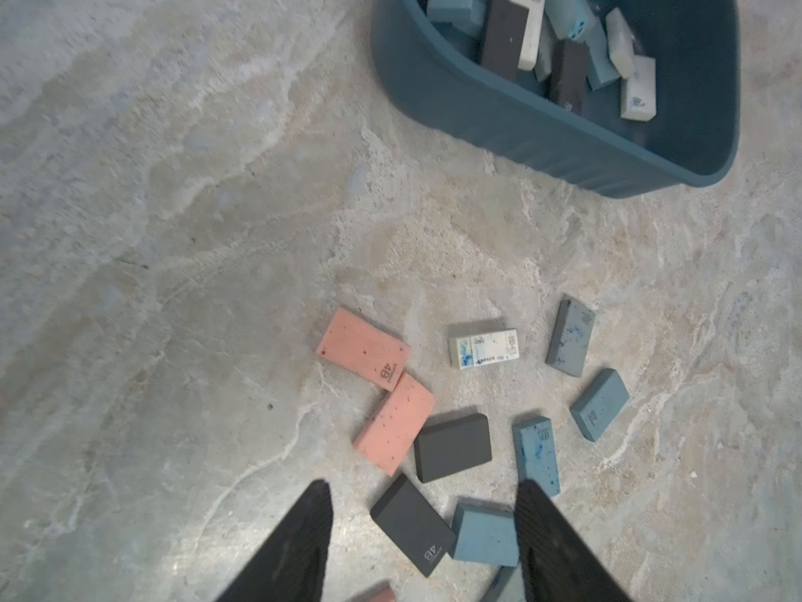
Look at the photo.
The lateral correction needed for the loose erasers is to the right.
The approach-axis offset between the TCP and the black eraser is 5 centimetres.
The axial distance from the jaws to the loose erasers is 8 centimetres.
